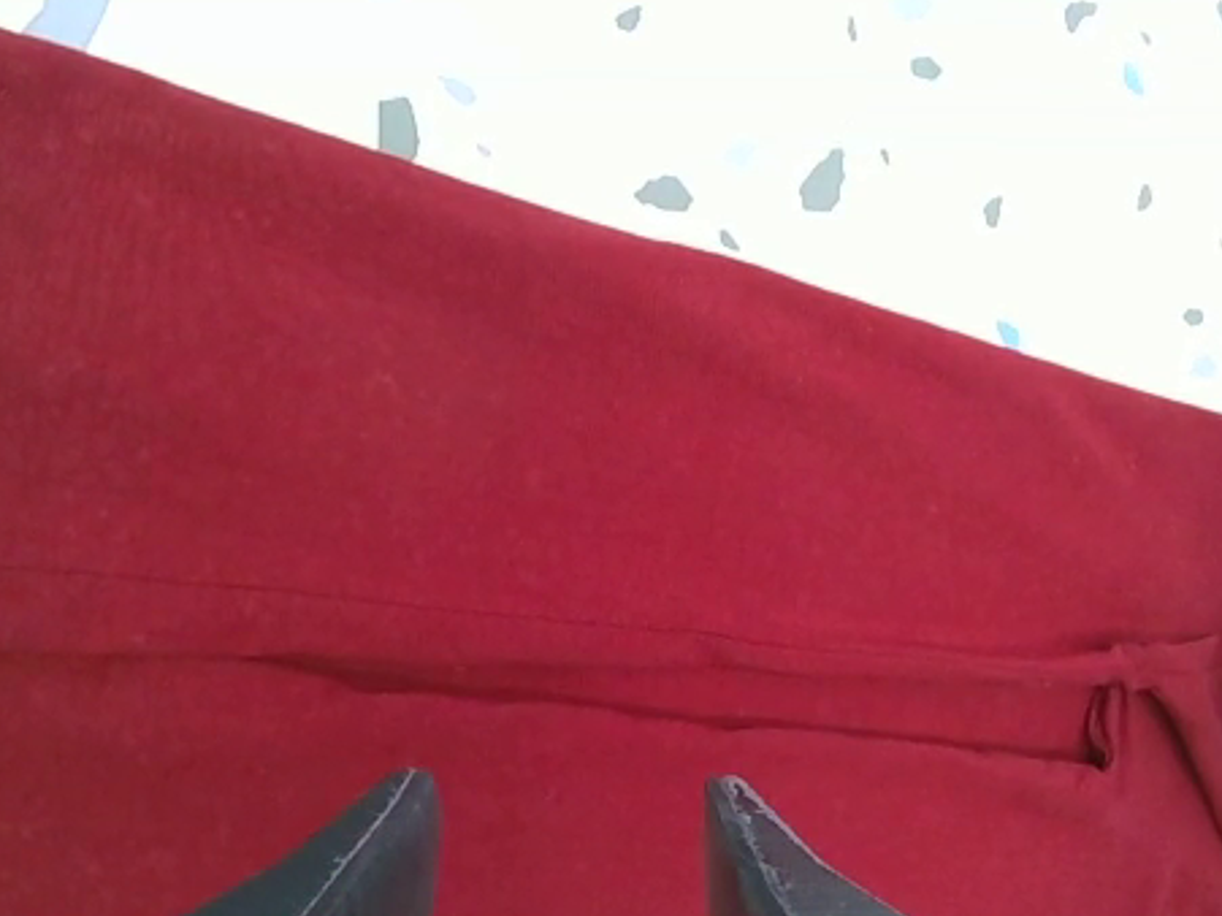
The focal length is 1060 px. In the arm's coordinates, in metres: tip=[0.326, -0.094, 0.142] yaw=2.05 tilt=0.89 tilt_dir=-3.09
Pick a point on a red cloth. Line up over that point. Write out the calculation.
Red cloth: at (277, 467)
Spot straight below the gripper: (349, 692)
Offset right in the picture ≈ -0.017 m
Offset up in the picture ≈ 0.055 m
Picture right, in the arm's axes = (cos(yaw), sin(yaw)) = (cos(2.05), sin(2.05)) = (-0.461, 0.887)
Picture up, in the arm's axes = (-sin(yaw), cos(yaw)) = (-0.887, -0.461)
Move = offset right × picture right + offset up × picture up = -0.017 × (-0.461, 0.887) + 0.055 × (-0.887, -0.461) = (-0.041, -0.040) m
New position = tip + move = (0.326, -0.094) + (-0.041, -0.040) = (0.285, -0.134) m
Length of the move = √((-0.041)² + (-0.040)²) = 0.057 m
Lined up before the move (within 0.02 m)? 0.057 ≥ 0.02, so no
